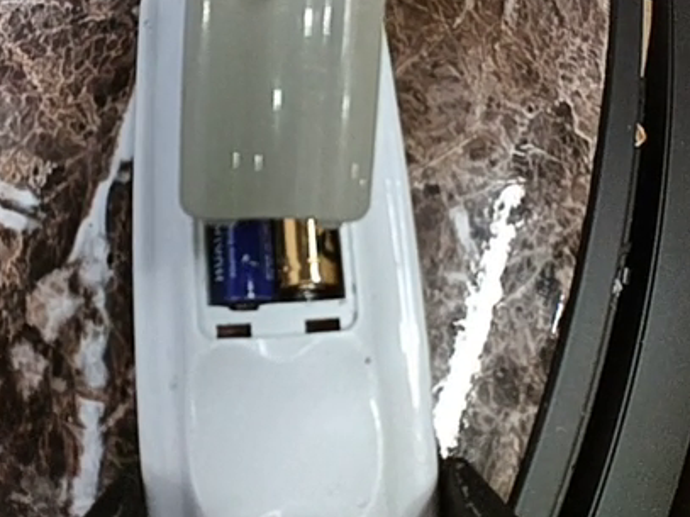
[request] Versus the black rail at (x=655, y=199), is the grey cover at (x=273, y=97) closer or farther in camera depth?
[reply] closer
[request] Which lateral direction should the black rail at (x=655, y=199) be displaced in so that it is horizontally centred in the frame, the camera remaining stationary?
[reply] left
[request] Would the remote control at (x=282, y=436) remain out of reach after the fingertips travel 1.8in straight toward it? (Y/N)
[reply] N
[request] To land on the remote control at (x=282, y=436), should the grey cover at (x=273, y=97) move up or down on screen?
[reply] down
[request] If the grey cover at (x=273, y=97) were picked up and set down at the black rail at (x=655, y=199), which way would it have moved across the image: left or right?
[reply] right
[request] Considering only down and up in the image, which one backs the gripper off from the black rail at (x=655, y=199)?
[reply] down
